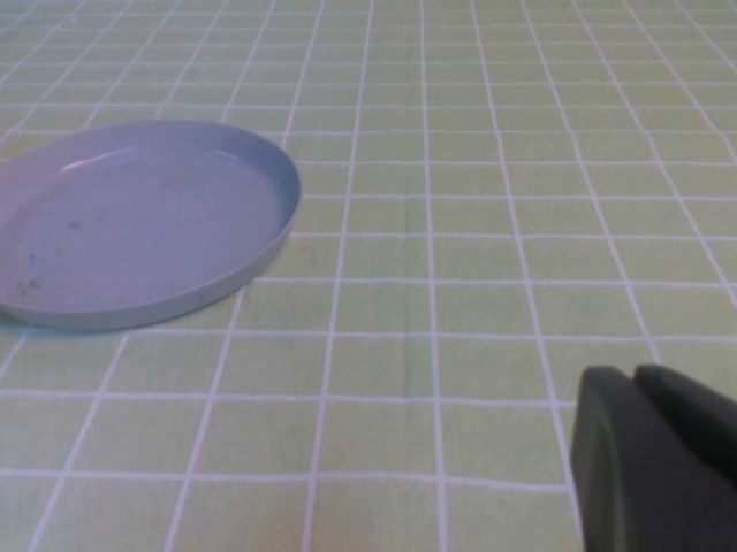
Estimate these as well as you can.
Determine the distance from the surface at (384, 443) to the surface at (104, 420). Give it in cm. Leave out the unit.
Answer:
12.1
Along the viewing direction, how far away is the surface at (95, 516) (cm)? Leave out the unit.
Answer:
26.8
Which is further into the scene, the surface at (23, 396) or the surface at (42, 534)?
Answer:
surface at (23, 396)
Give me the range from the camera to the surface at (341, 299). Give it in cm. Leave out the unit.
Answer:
36.2
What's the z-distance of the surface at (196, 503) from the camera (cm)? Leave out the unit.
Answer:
27.1
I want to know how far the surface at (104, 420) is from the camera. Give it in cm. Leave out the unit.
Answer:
30.4
